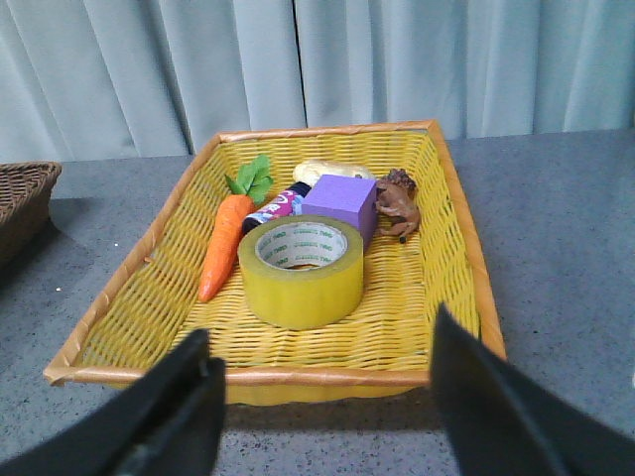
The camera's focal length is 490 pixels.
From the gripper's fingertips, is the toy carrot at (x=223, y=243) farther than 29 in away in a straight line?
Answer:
no
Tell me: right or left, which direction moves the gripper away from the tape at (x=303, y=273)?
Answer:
right
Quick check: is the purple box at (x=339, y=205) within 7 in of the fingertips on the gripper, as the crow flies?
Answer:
no
